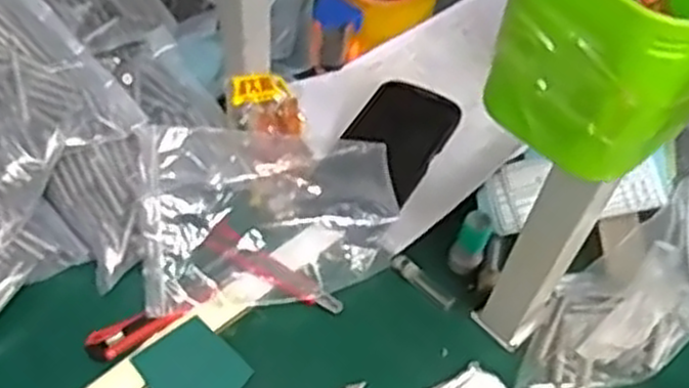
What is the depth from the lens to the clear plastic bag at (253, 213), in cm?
61.1
